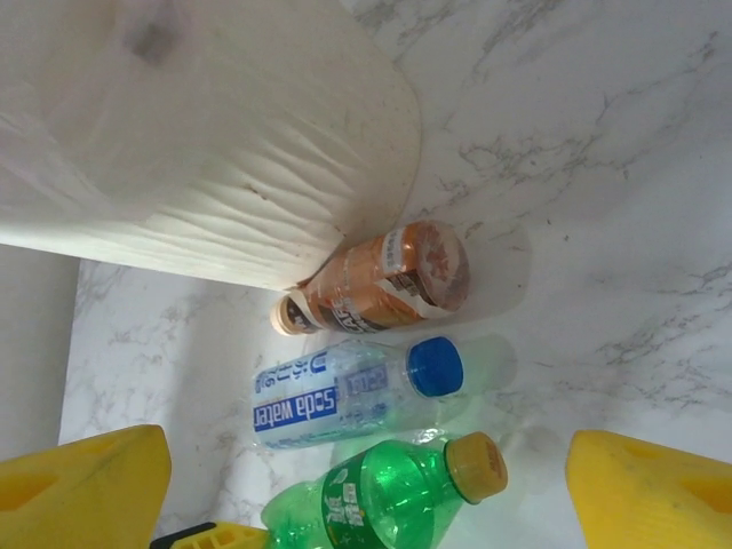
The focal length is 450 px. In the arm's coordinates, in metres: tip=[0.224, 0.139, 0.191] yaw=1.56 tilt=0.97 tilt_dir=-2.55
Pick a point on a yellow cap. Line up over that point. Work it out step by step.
Yellow cap: pixel (476, 466)
Where the gripper would land: (597, 438)
Gap right in the image ≈ -0.047 m
Gap up in the image ≈ -0.013 m
Image right, in the arm's axes = (cos(yaw), sin(yaw)) = (cos(1.56), sin(1.56)) = (0.011, 1.000)
Image up, in the arm's axes = (-sin(yaw), cos(yaw)) = (-1.000, 0.011)
Move = gap right · image right + gap up · image up = -0.047 · (0.011, 1.000) + (-0.013) · (-1.000, 0.011) = (0.012, -0.047) m
New position = tip + move = (0.224, 0.139) + (0.012, -0.047) = (0.236, 0.092) m
Distance to move = √(0.012² + (-0.047)²) = 0.049 m
Lined up before the move (within 0.02 m)? 0.049 ≥ 0.02, so no
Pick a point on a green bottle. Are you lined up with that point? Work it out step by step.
Green bottle: pixel (395, 496)
Where the gripper would land: (597, 438)
Gap right in the image ≈ -0.087 m
Gap up in the image ≈ -0.029 m
Image right, in the arm's axes = (cos(yaw), sin(yaw)) = (cos(1.56), sin(1.56)) = (0.011, 1.000)
Image up, in the arm's axes = (-sin(yaw), cos(yaw)) = (-1.000, 0.011)
Move = gap right · image right + gap up · image up = -0.087 · (0.011, 1.000) + (-0.029) · (-1.000, 0.011) = (0.028, -0.087) m
New position = tip + move = (0.224, 0.139) + (0.028, -0.087) = (0.252, 0.052) m
Distance to move = √(0.028² + (-0.087)²) = 0.091 m
Lined up (within 0.02 m)? 0.091 ≥ 0.02, so no
